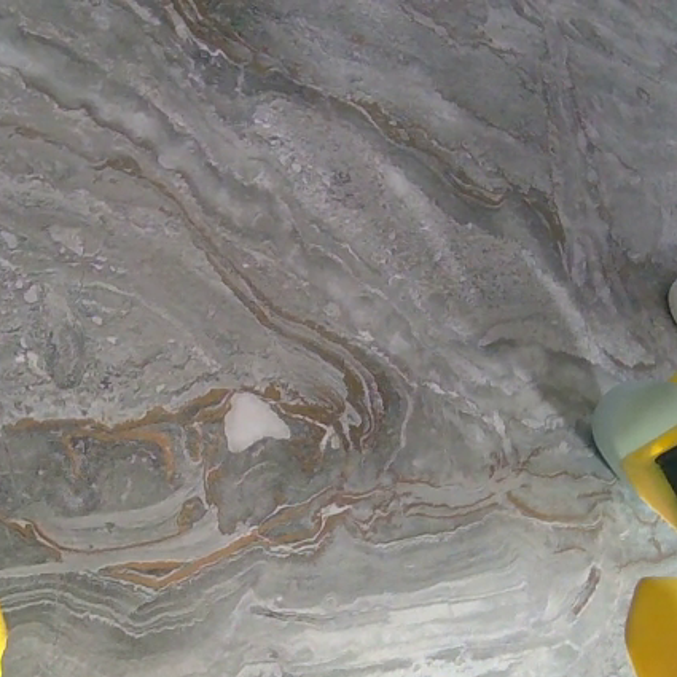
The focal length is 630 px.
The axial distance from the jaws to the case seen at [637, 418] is 16.0cm.
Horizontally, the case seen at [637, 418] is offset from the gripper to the right.
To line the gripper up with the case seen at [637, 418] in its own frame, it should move 13.6cm right and 5.3cm down.
